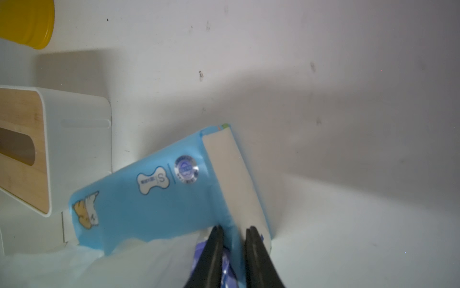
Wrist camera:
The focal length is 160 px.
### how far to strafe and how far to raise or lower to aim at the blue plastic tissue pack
For the TCP to aim directly at the blue plastic tissue pack, the required in-plane correction is 3.5 cm to the left and 2.0 cm up.

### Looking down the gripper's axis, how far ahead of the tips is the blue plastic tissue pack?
Looking down the gripper's axis, the fingertips are behind the blue plastic tissue pack by 1.2 cm.

